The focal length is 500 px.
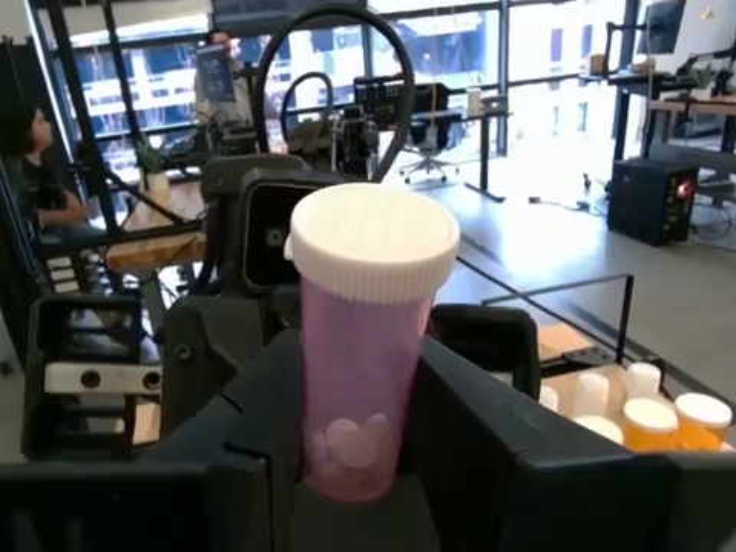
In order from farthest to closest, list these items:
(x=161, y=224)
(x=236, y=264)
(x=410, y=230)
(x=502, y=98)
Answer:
(x=502, y=98) > (x=161, y=224) > (x=236, y=264) > (x=410, y=230)

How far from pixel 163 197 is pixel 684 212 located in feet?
10.038

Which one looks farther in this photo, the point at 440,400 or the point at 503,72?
the point at 503,72

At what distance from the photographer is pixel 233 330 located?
0.491 ft

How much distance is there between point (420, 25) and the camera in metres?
4.601

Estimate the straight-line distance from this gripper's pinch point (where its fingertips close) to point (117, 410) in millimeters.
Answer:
109

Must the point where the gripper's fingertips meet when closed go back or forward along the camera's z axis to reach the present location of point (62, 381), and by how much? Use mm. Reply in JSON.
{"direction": "forward", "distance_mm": 42}

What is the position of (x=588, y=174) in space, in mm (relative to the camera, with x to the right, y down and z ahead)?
(1828, -856, 4393)

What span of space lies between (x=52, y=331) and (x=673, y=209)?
3.681 m

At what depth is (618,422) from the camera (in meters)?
0.622

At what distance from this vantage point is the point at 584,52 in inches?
176.42

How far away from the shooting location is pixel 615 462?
4.4cm

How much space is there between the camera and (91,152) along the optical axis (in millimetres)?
1433

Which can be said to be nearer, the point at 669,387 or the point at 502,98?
the point at 669,387

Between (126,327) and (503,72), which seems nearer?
(126,327)

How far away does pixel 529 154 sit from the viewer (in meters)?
4.804

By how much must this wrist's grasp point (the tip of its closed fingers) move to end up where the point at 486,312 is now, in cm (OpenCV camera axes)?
(4.6, -0.4, 8.8)

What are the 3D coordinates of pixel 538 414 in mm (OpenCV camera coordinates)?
(23, 19, 71)

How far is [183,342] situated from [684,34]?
4.378 metres

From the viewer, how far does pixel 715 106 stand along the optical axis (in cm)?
317.8

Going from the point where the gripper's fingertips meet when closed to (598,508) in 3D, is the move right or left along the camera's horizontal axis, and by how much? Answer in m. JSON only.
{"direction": "right", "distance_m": 0.021}

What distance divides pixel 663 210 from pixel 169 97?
12.091 ft

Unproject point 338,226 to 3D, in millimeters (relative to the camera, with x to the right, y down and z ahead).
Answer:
(-5, -8, 77)

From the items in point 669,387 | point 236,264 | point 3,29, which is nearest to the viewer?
point 236,264

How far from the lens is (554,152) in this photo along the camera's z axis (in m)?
4.728

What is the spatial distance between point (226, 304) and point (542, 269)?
125.96 inches

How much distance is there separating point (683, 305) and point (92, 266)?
268.2 centimetres
